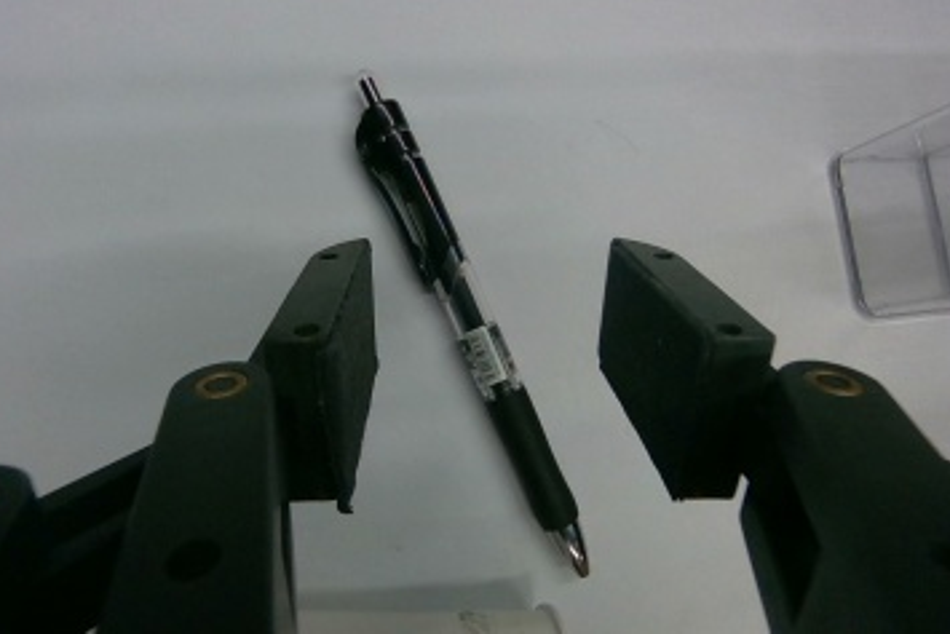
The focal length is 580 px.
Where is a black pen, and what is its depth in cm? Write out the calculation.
Position in the image: (472, 325)
Opposite edges: (358, 83), (578, 574)
Apparent span = sqrt((578 - 358)^2 + (574 - 83)^2) = 538 px
Physical span ≈ 15.0 cm
Depth = focal length * physical span / apparent span = 580 * 15.0 / 538 = 16.2 cm
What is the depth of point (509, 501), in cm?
16.2
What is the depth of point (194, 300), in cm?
14.8
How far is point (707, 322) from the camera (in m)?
0.080
